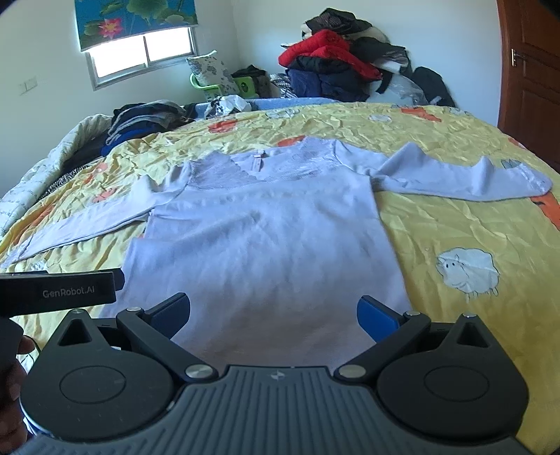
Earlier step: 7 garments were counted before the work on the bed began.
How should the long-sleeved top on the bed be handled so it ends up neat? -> Smooth out the wrinkles first, then bring each sleeve in across the body.
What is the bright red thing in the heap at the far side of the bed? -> It looks like a bunched-up red garment or piece of cloth lying among other clothes.
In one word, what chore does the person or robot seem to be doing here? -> Folding
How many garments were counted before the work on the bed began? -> 7 garments
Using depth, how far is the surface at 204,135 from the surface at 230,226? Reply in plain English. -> About 41.4cm.
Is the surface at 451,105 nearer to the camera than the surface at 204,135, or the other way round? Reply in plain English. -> Looks like the surface at 204,135.
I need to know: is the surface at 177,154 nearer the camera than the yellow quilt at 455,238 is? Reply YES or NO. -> NO
